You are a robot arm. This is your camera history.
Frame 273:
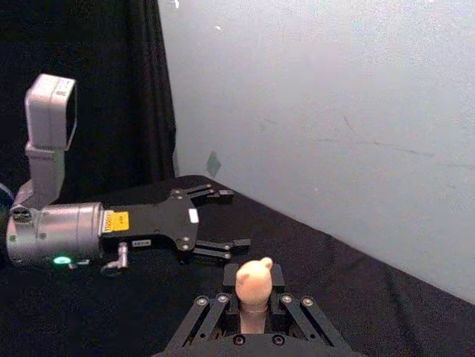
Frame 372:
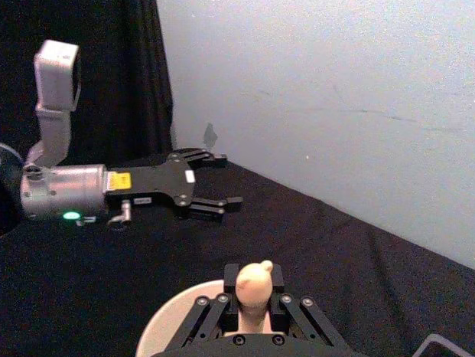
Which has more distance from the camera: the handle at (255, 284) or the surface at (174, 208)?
surface at (174, 208)
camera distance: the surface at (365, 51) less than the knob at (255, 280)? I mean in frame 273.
nope
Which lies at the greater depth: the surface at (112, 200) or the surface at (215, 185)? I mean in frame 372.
surface at (215, 185)
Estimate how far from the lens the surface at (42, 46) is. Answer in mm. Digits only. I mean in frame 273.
740
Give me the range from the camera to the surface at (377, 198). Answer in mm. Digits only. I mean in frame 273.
453
